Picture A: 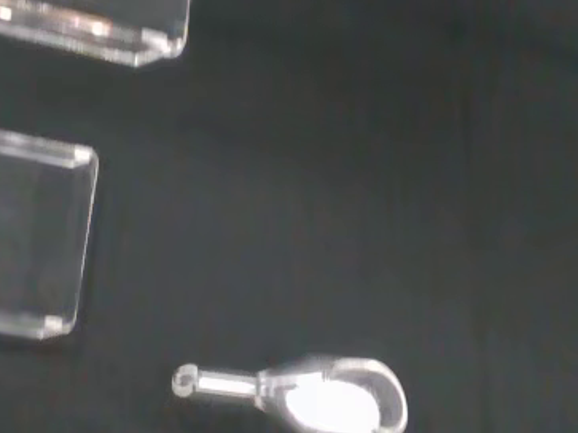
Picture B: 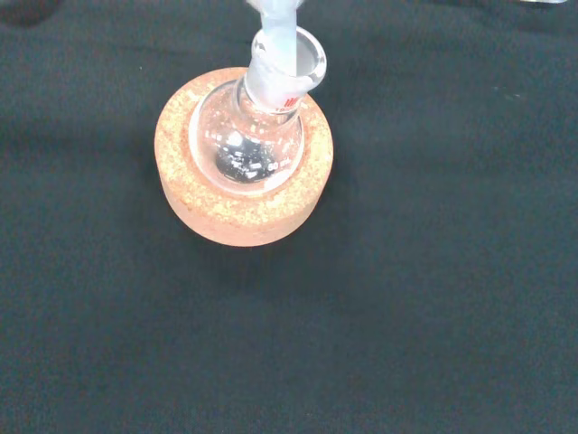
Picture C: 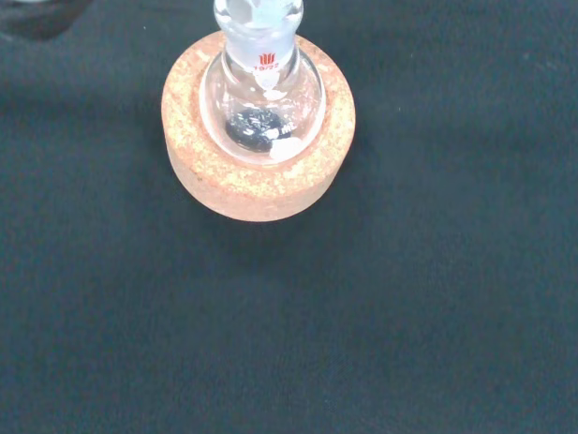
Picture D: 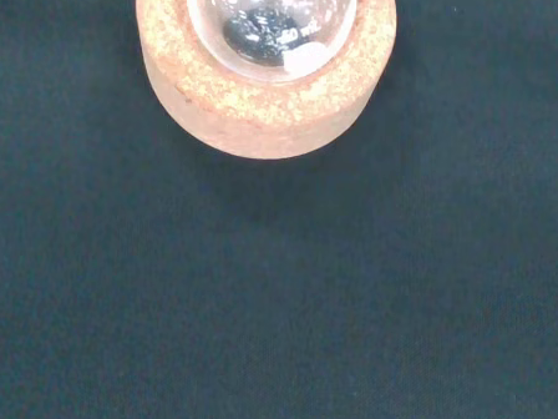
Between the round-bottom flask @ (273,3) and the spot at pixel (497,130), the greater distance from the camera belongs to the spot at pixel (497,130).
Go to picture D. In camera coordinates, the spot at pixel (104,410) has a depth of 21.9 cm.
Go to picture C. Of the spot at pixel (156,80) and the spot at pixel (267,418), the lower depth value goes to the spot at pixel (267,418).
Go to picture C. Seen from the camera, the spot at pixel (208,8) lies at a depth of 27.5 cm.
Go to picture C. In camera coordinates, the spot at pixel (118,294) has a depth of 22.7 cm.
